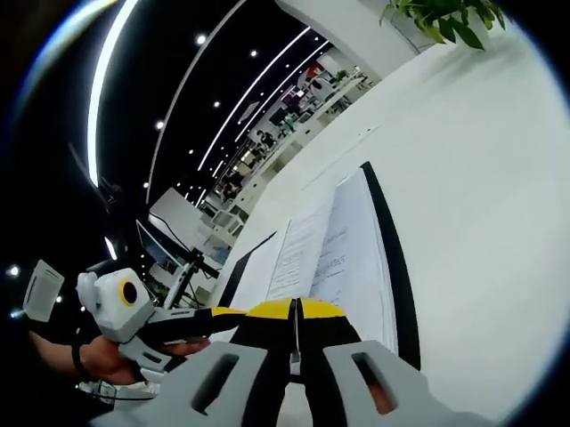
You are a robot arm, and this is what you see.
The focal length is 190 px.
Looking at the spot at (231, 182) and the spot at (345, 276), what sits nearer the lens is the spot at (345, 276).
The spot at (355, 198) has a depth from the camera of 256 millimetres.
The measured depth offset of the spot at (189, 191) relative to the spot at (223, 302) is 4584 millimetres.
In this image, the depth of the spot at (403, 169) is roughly 216 millimetres.
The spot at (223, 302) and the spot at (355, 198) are 417 millimetres apart.
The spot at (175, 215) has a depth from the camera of 4120 millimetres.
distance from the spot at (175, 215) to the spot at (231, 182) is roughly 1829 millimetres
